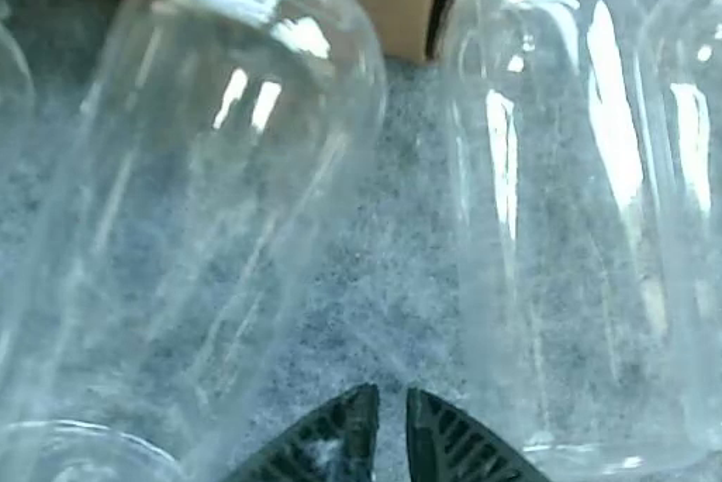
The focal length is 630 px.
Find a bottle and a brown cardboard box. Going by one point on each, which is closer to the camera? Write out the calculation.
Bottle: pixel (232, 103), depth ≈ 14.0 cm
Brown cardboard box: pixel (408, 0), depth ≈ 11.7 cm
Comparison: 11.7 < 14.0
Closer: brown cardboard box
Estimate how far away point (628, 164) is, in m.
0.14
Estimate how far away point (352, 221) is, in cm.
13.9
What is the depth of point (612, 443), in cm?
13.7
